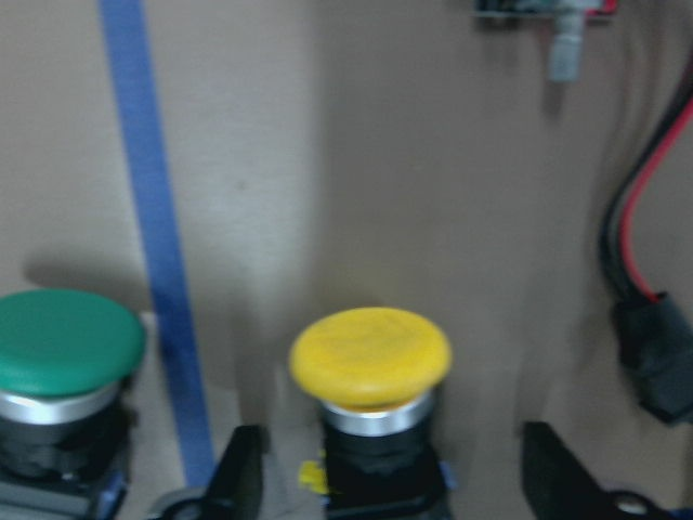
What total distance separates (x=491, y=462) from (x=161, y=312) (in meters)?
0.112

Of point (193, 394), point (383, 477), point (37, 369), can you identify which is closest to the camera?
point (37, 369)

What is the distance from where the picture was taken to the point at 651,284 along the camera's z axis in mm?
147

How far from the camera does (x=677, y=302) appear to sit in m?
0.150

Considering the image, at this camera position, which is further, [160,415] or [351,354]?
[160,415]

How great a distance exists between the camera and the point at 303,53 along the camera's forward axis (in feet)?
0.400

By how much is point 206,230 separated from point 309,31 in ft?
0.184

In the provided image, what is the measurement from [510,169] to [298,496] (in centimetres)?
11.8

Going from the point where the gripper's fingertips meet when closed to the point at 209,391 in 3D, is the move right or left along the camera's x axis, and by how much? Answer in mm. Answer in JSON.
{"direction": "left", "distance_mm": 53}

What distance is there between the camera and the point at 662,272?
0.146m

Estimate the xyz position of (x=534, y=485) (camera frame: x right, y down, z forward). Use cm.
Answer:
(5.1, 6.1, 13.8)

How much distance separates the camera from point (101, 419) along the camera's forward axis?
0.122 metres

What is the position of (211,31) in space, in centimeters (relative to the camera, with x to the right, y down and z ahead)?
(-3.3, -5.5, 11.9)

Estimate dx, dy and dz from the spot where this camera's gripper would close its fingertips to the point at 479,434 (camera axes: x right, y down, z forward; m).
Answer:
(0.028, -0.003, -0.003)

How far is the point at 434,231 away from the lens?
0.452ft

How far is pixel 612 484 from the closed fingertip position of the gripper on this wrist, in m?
0.077

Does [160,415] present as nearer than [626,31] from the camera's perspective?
No

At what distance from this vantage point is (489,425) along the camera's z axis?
157 millimetres

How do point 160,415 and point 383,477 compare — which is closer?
point 383,477

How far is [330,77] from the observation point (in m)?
0.124

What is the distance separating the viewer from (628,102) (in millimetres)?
131

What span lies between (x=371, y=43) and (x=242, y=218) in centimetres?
5.5

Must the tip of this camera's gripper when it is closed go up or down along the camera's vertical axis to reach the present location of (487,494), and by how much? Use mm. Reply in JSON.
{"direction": "down", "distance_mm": 19}

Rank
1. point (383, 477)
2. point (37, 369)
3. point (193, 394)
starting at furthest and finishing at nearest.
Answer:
point (193, 394) > point (383, 477) > point (37, 369)

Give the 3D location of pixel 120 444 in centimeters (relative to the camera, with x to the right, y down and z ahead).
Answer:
(-6.3, 5.1, 13.9)

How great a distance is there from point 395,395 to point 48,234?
98mm
